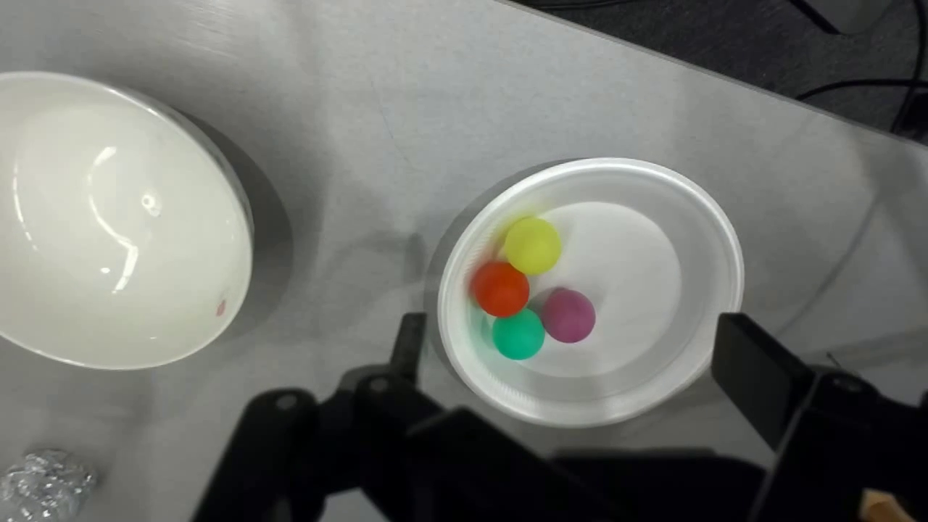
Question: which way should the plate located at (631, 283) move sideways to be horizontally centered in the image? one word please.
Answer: Left

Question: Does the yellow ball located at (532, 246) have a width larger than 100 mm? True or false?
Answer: False

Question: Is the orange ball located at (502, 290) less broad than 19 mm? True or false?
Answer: False

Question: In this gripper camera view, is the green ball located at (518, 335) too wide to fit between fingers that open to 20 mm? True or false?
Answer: True

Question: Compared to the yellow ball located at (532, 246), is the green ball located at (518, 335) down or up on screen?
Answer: Down

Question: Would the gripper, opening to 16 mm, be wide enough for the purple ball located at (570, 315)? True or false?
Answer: False

